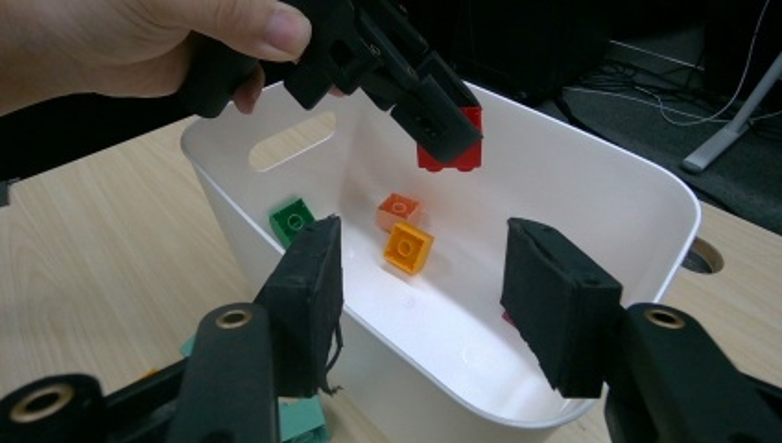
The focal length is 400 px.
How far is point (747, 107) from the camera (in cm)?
153.8
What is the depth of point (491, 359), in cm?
29.2
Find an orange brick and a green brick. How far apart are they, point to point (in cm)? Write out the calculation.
Orange brick: at (410, 248), depth ~ 33.3 cm
Green brick: at (292, 220), depth ~ 33.7 cm
Gap in the image plane ~ 10.1 cm
Depth gap = 33.7 - 33.3 = 0.4 cm
Straight-line distance = sqrt(gap in the image plane**2 + depth gap**2) = sqrt(10.1**2 + 0.4**2) = 10.1 cm
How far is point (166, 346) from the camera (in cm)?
30.1
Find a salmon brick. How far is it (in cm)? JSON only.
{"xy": [397, 209], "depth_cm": 36.8}
